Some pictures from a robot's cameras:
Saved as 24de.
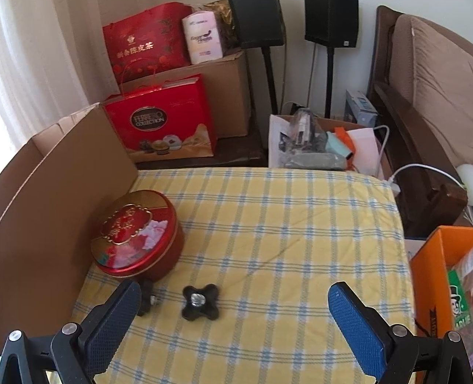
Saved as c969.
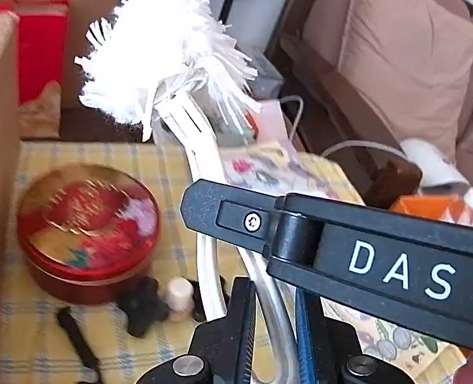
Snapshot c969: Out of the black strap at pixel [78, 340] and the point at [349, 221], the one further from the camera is the black strap at pixel [78, 340].
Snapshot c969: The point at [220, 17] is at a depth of 39.2in.
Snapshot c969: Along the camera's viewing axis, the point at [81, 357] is 9.3in out.
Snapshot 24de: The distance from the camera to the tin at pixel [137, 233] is 8.5in.
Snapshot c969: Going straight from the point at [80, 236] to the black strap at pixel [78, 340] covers 2.9in.
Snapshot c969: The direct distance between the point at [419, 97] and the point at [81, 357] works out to 42.1in.
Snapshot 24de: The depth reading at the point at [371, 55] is 28.0in.
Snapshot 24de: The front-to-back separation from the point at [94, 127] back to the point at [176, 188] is 2.9in.
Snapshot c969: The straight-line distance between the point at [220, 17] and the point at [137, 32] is 36.3in.
